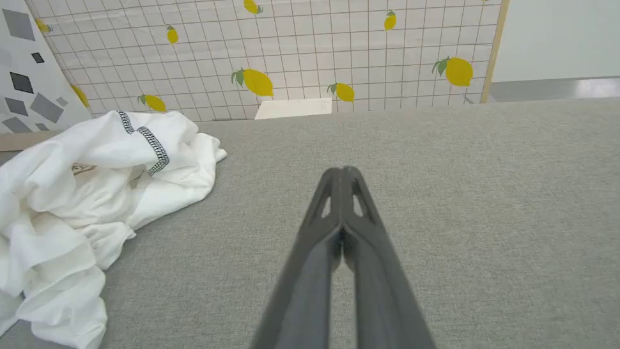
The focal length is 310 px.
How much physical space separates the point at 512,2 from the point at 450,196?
93.4cm

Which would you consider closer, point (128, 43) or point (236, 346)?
point (236, 346)

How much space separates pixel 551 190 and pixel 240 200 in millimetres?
294

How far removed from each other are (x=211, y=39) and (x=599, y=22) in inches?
47.21

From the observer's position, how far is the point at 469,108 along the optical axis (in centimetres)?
41.7

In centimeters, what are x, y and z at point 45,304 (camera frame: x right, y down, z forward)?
(-17.9, 8.8, 22.0)

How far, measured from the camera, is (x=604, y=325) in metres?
0.185

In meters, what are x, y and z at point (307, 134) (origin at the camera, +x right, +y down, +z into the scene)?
(-0.004, -0.052, 0.400)

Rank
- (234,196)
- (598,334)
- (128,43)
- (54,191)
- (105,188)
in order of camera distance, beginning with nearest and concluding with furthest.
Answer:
(598,334) → (54,191) → (105,188) → (234,196) → (128,43)

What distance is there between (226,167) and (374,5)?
642mm

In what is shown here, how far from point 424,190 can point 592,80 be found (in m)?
1.215

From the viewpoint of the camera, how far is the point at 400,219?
0.270 metres

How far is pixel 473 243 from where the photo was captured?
24.2 cm

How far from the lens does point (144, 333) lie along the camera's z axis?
229 millimetres

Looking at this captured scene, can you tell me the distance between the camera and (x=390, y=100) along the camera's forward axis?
93.8cm

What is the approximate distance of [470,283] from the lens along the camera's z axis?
8.66 inches

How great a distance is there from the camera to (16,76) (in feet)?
3.153

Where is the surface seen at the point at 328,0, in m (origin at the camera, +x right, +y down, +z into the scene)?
(0.047, -0.444, 0.770)

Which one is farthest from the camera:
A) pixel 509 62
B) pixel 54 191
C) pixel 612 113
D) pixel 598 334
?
pixel 509 62

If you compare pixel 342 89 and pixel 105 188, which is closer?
pixel 105 188

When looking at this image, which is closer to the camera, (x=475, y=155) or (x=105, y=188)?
(x=105, y=188)

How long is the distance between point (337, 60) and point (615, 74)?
3.295 feet

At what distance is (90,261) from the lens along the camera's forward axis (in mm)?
236
